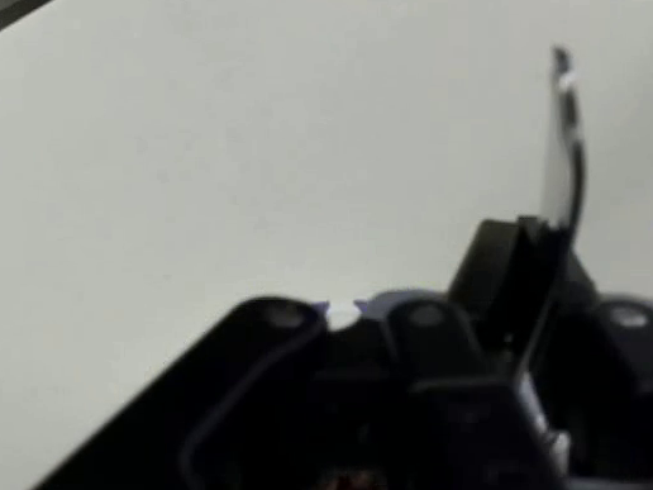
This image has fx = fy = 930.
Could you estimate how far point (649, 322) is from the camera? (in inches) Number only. 5.0
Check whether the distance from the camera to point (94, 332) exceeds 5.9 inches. yes
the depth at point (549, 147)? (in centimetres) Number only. 30.5
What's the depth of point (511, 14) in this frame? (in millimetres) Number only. 308
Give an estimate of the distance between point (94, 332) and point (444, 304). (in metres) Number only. 0.192
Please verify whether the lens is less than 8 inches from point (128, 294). no
